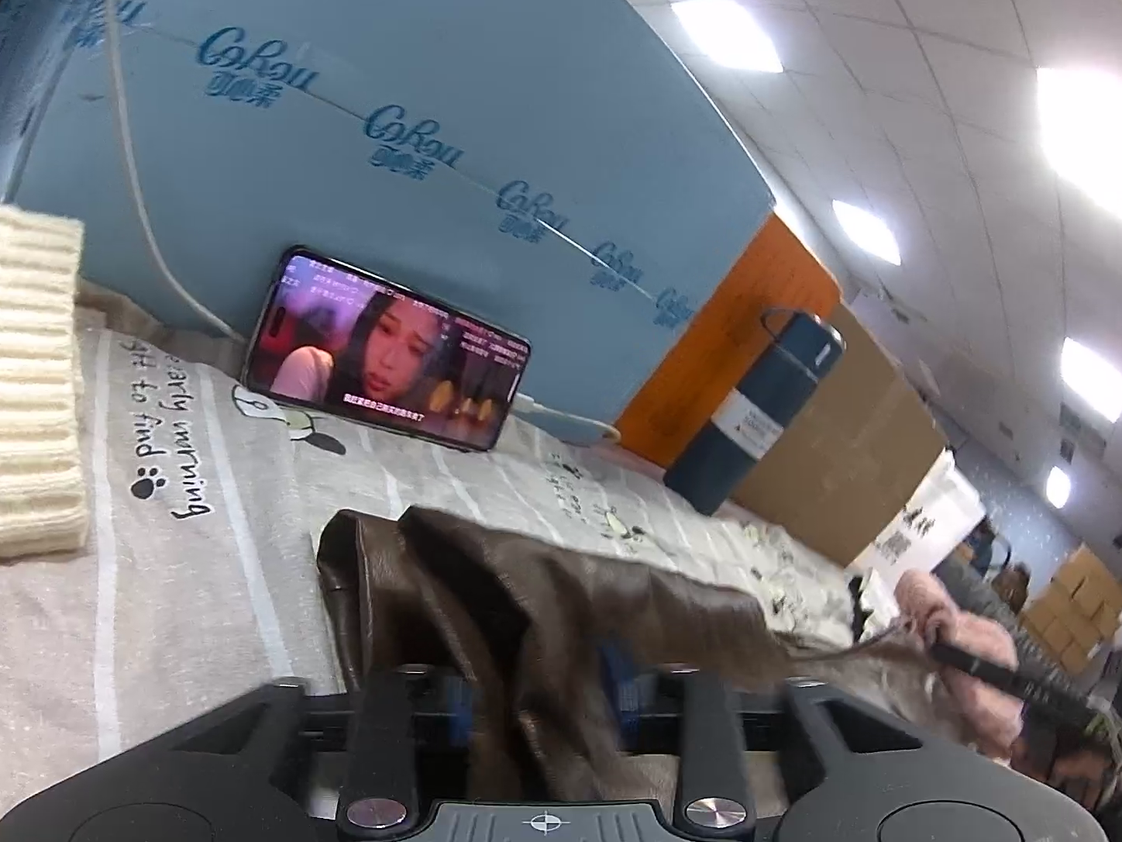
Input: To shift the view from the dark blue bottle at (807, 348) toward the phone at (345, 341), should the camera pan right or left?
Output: Left.
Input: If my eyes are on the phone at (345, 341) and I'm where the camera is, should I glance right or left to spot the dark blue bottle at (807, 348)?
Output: Right.
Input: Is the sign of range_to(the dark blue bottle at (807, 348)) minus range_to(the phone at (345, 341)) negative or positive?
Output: Positive.
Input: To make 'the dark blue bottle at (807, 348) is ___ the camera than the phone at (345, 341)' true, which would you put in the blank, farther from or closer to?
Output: Farther from.
